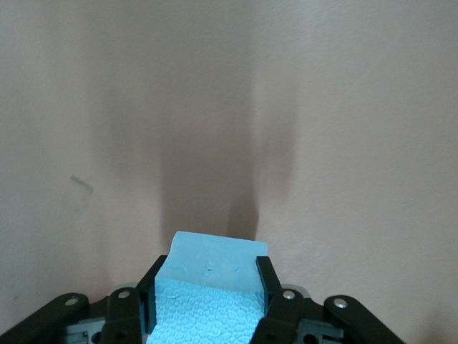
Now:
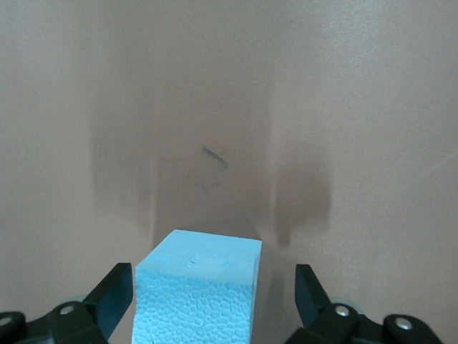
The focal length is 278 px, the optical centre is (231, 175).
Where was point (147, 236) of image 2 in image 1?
[36, 253]
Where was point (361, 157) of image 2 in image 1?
[197, 177]
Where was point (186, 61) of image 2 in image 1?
[46, 104]
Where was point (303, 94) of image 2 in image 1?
[144, 128]
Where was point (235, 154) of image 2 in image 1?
[97, 180]
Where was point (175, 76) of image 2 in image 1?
[39, 117]
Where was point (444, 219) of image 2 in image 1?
[267, 223]
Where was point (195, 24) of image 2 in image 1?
[48, 71]
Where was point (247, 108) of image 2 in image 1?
[101, 142]
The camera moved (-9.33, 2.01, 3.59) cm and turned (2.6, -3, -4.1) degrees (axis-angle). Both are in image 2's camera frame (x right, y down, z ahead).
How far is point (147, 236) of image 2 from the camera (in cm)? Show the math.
Same point in image 1: (36, 253)
Lens distortion: small
With the camera's turn undone = (36, 253) rotated by (-2.6, 3, 4.1) degrees = (49, 250)
Disparity in x = 49 - 147 = -98 px
Pixels from centre = 49 - 231 = -182 px
Depth = (focal length · move right - pixels from centre · move ahead) / disparity = (278 · (-9.33) - (-182) · 3.59) / (-98) = (-2593.74 - (-653.38)) / (-98) = -1940.36 / (-98) = 19.8 cm
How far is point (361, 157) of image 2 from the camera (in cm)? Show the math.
Same point in image 1: (197, 177)
Lens distortion: small
With the camera's turn undone = (197, 177) rotated by (-2.6, 3, 4.1) degrees = (211, 188)
Disparity in x = 211 - 361 = -150 px
Pixels from centre = 211 - 231 = -20 px
Depth = (focal length · move right - pixels from centre · move ahead) / disparity = (278 · (-9.33) - (-20) · 3.59) / (-150) = (-2593.74 - (-71.8)) / (-150) = -2521.94 / (-150) = 16.8 cm
